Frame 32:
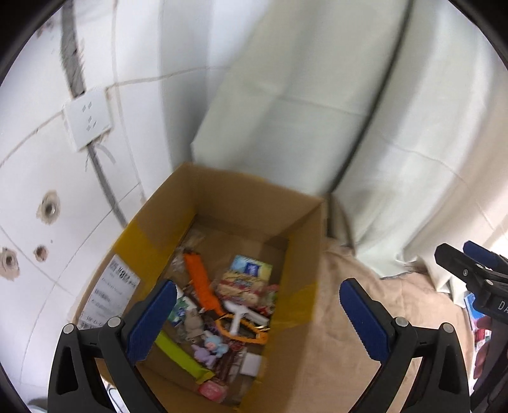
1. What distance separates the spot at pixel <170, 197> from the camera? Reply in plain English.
The camera's distance to the spot at pixel <170, 197> comes out to 30.6 cm.
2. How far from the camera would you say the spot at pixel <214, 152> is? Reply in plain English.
As far as I can tell, the spot at pixel <214, 152> is 32.1 cm from the camera.
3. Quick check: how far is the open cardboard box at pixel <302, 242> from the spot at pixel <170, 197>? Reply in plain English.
Measured point to point, the open cardboard box at pixel <302, 242> and the spot at pixel <170, 197> are 23.3 cm apart.
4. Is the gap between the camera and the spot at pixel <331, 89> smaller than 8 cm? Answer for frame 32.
nope
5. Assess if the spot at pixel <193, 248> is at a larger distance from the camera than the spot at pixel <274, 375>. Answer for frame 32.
yep
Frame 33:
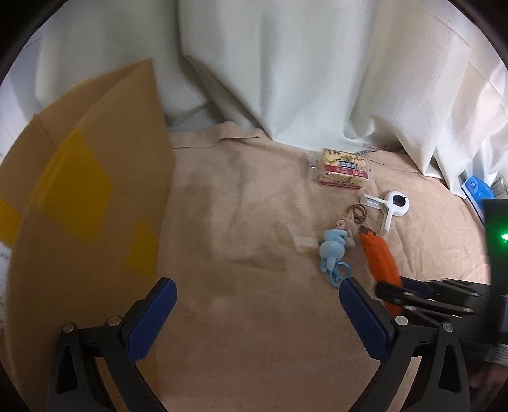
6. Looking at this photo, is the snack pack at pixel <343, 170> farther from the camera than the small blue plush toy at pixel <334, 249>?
yep
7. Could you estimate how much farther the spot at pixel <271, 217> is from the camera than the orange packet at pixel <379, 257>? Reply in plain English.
The difference in camera distance, the spot at pixel <271, 217> minus the orange packet at pixel <379, 257>, is 5.4 cm.
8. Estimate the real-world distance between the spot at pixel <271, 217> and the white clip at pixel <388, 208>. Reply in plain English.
Between the spot at pixel <271, 217> and the white clip at pixel <388, 208>, the distance is 18.2 cm.
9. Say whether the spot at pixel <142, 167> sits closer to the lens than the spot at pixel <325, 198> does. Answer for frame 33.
yep
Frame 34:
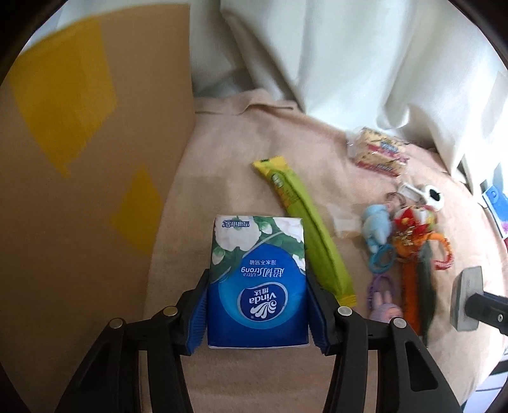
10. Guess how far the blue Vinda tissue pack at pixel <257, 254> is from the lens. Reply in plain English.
The blue Vinda tissue pack at pixel <257, 254> is at a depth of 10.3 cm.
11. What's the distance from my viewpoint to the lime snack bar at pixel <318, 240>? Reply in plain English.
From the viewpoint of this photo, the lime snack bar at pixel <318, 240> is 14.3 cm away.
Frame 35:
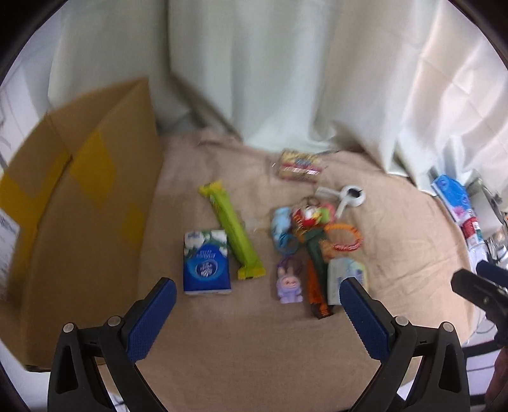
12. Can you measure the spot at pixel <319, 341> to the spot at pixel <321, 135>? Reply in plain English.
Taking depth into account, the spot at pixel <319, 341> and the spot at pixel <321, 135> are 35.9 cm apart.
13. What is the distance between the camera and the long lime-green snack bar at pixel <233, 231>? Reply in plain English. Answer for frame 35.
The long lime-green snack bar at pixel <233, 231> sits 24.7 cm from the camera.
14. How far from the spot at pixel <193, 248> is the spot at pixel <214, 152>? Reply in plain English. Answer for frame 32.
Straight-line distance, the spot at pixel <214, 152> to the spot at pixel <193, 248>: 18.9 cm.
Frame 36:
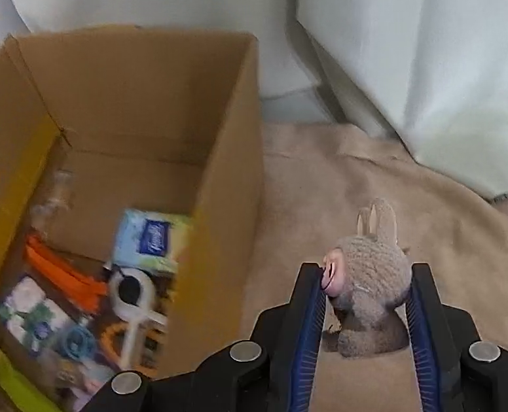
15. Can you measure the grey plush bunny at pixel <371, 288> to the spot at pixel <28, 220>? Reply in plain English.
A string stretched from the grey plush bunny at pixel <371, 288> to the spot at pixel <28, 220> would measure 36.2 cm.
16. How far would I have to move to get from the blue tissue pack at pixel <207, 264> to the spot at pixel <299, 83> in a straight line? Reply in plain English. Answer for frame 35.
The real-world distance between the blue tissue pack at pixel <207, 264> and the spot at pixel <299, 83> is approximately 30.6 cm.
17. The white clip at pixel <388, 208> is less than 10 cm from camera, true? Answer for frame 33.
nope
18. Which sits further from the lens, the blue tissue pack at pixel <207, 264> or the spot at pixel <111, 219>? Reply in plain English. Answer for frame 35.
Measured from the camera, the farther of the spot at pixel <111, 219> and the blue tissue pack at pixel <207, 264> is the blue tissue pack at pixel <207, 264>.
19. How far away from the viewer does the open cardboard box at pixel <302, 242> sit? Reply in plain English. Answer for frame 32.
In camera coordinates, the open cardboard box at pixel <302, 242> has a depth of 31.7 cm.
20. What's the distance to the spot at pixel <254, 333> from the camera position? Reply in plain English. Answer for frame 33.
Measured from the camera, the spot at pixel <254, 333> is 17.6 cm away.
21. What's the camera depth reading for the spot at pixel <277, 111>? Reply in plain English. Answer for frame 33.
The z-distance from the camera to the spot at pixel <277, 111> is 27.3 cm.
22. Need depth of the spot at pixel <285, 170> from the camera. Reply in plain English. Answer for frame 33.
Looking through the camera, the spot at pixel <285, 170> is about 27.9 cm away.
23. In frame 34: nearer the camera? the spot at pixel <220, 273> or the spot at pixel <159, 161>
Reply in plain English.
Comparing the spot at pixel <220, 273> and the spot at pixel <159, 161>, the smaller distance from the camera belongs to the spot at pixel <220, 273>.
